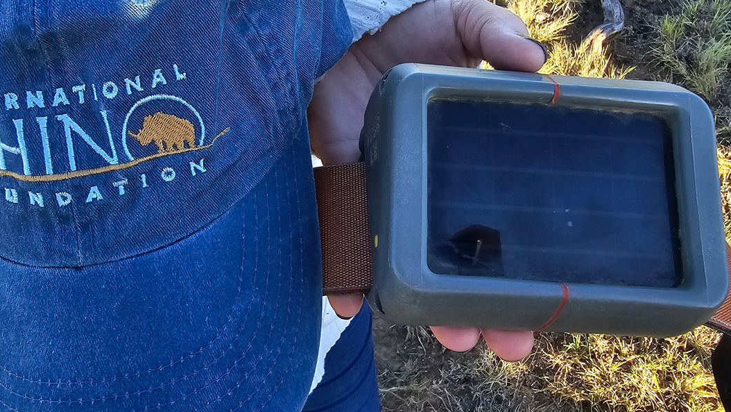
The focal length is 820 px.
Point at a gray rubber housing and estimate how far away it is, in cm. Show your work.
Position in the image: (517, 296)
Edges: (367, 181), (725, 242)
Size in the image = √((725 − 367)² + (242 − 181)²) = 363 px
Actual size ≈ 14.4 cm
Depth = focal length × actual size ÷ size in the image = 820 × 14.4 ÷ 363 = 32.5 cm
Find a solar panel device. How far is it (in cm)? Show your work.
Position in the image: (542, 203)
Edges: (367, 176), (722, 230)
Size in the image = √((722 − 367)² + (230 − 176)²) = 359 px
Actual size ≈ 14.4 cm
Depth = focal length × actual size ÷ size in the image = 820 × 14.4 ÷ 359 = 32.9 cm
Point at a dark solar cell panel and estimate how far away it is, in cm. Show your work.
Position in the image: (551, 194)
Edges: (429, 174), (675, 216)
Size in the image = √((675 − 429)² + (216 − 174)²) = 250 px
Actual size ≈ 10.2 cm
Depth = focal length × actual size ÷ size in the image = 820 × 10.2 ÷ 250 = 33.5 cm
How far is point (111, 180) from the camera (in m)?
0.31
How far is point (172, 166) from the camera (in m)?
0.32
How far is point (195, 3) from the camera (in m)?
0.31
